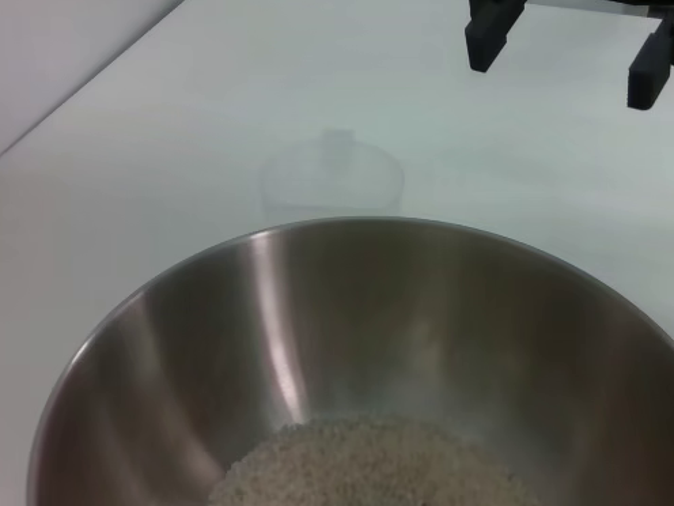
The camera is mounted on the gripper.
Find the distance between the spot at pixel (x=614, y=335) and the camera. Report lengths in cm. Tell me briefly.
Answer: Somewhere near 32.3 cm.
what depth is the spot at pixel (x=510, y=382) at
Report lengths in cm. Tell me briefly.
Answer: 35.5 cm.
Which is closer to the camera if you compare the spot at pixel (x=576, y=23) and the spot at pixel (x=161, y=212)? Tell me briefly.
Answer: Closer: the spot at pixel (x=161, y=212)
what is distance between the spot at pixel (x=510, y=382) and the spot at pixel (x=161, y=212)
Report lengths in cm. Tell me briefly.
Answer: About 24.7 cm.
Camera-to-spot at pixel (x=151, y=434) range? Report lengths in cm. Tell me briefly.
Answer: Estimated at 31.7 cm.
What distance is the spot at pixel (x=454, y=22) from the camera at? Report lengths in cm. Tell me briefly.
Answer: Roughly 71.0 cm.
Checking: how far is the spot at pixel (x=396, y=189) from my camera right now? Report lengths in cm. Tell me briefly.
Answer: Roughly 52.1 cm from the viewpoint.
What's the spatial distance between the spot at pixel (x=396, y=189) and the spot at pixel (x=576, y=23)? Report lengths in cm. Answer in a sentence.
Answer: It's about 29.0 cm.
